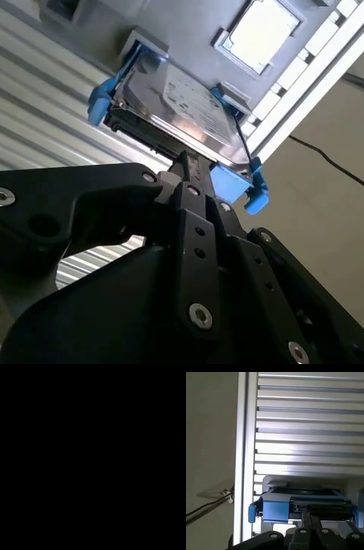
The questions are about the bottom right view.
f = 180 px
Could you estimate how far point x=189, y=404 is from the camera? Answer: Approximately 124.7 cm.
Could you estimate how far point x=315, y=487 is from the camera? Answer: Approximately 32.6 cm.
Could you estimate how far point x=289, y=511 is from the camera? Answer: Approximately 18.3 cm.
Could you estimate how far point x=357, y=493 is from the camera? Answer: Approximately 32.1 cm.
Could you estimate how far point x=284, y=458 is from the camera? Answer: Approximately 34.3 cm.
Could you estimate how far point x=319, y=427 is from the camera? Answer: Approximately 33.4 cm.
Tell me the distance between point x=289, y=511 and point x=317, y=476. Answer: Approximately 16.5 cm.
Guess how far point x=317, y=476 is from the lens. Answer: Approximately 33.3 cm.
